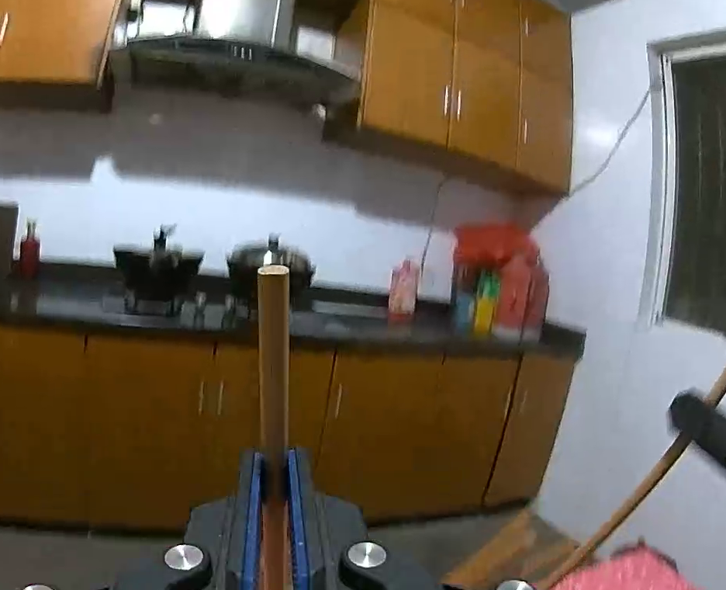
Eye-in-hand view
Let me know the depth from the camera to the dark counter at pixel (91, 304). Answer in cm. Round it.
130
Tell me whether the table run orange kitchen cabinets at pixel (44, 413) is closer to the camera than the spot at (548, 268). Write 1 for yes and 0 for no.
1
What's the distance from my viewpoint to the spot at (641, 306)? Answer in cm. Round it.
173
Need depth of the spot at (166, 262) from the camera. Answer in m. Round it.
1.39
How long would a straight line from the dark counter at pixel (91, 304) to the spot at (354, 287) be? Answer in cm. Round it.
113
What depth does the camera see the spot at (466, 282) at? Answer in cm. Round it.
223
